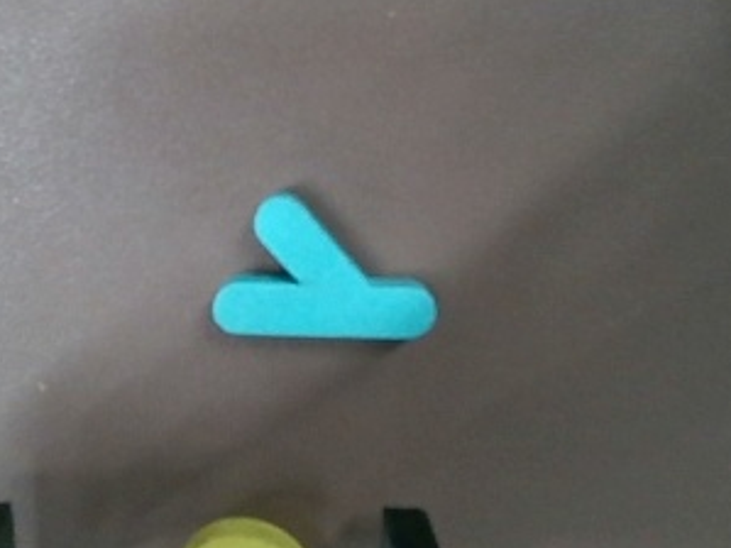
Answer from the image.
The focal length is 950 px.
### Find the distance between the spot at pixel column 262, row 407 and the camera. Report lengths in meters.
Roughly 0.163 meters

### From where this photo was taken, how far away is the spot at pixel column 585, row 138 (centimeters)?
Roughly 15.7 centimeters

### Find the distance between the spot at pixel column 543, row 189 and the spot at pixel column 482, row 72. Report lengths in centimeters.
Roughly 2.2 centimeters

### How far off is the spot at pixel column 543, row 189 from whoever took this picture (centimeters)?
Roughly 15.8 centimeters

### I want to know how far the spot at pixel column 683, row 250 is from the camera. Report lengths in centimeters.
Roughly 16.2 centimeters

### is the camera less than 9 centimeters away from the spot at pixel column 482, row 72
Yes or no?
No

